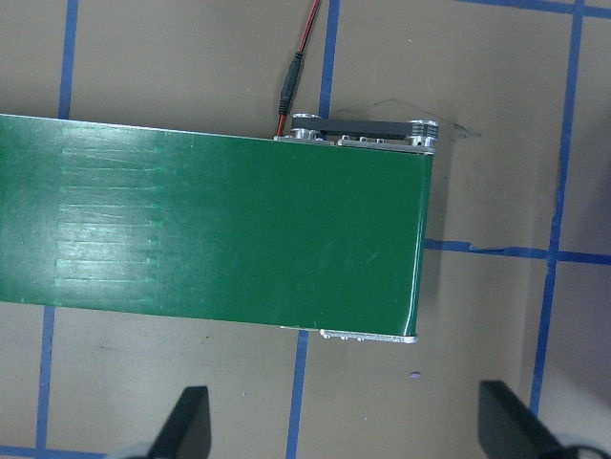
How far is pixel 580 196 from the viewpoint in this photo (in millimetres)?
434

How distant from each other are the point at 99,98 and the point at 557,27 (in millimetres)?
443

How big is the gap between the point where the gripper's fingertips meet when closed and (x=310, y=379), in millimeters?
289

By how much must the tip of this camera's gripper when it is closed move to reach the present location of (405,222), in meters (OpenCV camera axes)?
(0.066, -0.064, 0.201)

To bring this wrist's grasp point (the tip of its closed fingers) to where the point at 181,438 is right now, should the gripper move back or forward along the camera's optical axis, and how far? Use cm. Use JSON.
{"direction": "back", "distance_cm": 4.6}

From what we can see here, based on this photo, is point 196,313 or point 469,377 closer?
point 196,313

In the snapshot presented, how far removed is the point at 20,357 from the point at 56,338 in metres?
0.040

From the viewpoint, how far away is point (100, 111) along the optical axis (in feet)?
1.356

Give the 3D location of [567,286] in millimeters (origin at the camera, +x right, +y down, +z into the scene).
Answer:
(255, 59, 438)

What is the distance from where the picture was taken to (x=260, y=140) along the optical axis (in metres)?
0.353

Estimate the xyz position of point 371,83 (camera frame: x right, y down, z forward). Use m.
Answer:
(0.058, -0.137, 0.422)

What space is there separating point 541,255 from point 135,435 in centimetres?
43.7

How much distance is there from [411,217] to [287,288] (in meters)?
0.116

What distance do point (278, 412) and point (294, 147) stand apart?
259mm

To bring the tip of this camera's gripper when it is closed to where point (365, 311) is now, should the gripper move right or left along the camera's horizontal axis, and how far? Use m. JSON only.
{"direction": "right", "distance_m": 0.033}

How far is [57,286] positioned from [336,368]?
0.259m

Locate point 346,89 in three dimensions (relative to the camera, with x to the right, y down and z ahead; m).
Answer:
(0.033, -0.131, 0.421)

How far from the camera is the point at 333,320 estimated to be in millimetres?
360

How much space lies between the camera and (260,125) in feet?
1.376

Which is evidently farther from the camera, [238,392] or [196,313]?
[238,392]

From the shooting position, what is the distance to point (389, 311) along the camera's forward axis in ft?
1.186

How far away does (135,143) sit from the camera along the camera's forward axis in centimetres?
35.1

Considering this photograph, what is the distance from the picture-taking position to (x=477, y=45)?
0.424 metres

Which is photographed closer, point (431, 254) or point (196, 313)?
point (196, 313)

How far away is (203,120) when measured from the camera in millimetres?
417
